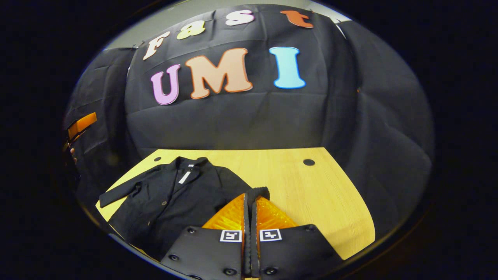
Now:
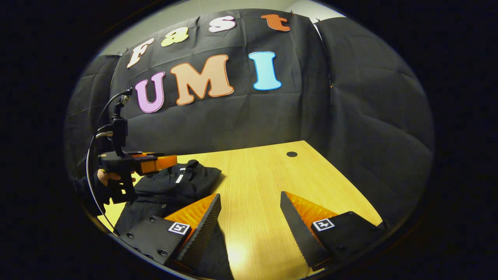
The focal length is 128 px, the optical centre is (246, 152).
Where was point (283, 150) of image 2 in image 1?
[300, 156]
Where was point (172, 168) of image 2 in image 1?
[181, 163]
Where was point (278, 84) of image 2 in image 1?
[302, 83]
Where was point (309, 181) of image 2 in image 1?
[321, 197]
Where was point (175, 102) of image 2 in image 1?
[190, 95]
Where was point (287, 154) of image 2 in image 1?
[303, 161]
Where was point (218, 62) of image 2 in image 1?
[236, 56]
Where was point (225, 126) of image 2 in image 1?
[242, 124]
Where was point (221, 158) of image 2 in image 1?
[233, 158]
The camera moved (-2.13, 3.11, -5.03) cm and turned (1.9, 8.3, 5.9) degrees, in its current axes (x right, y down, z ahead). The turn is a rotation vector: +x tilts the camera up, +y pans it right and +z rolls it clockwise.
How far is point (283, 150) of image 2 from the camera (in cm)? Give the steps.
Match in image 1: (300, 156)
Lens distortion: small
With the camera's turn undone = (300, 156) rotated by (-1.9, -8.3, -5.9) degrees = (280, 156)
Shift in y = 156 - 150 = 6 px, too small to triangulate
Depth by eye ~ 68.4 cm
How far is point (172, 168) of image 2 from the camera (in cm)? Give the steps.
Match in image 1: (181, 163)
Lens distortion: too large to triangulate
Depth by eye ~ 58.6 cm
